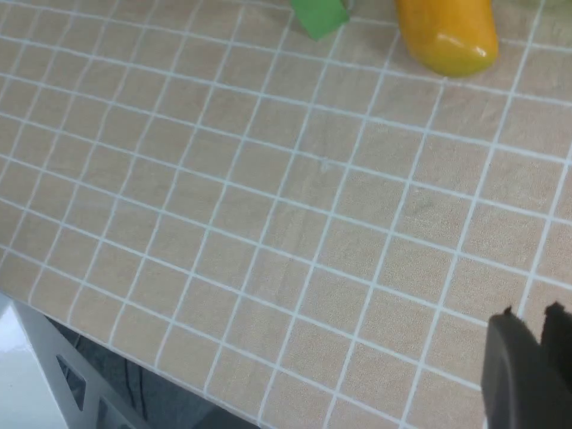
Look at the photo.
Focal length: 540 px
What's the camera depth reading for the surface at (330, 283) (mm)? No need to be exact. Don't use digits.
three hundred ninety-two millimetres
The surface at (167, 67) or the surface at (276, 242): which one is farther away from the camera?
the surface at (167, 67)
Kindly provide the distance between the surface at (256, 372) and the surface at (528, 294). Give it in mm. No need to be exact. Don't use digits.
one hundred ninety-eight millimetres
If I'm looking through this camera, how far away is the surface at (291, 91) (mm)? No need to be exact. Don't use digits.
four hundred forty-four millimetres
